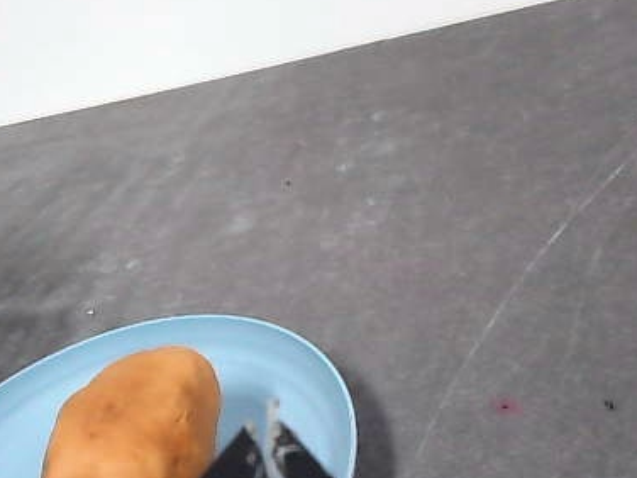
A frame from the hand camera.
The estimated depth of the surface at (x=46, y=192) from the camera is 64.5 centimeters.
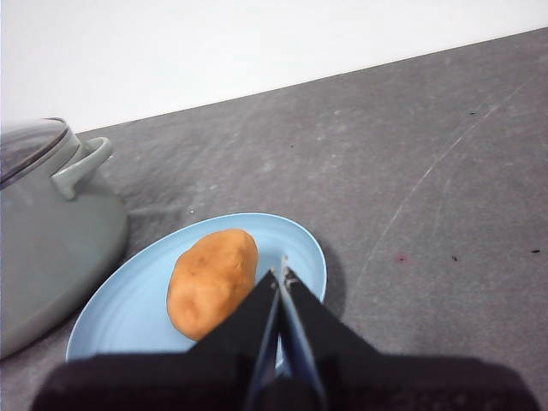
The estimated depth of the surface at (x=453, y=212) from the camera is 32.7 centimeters.
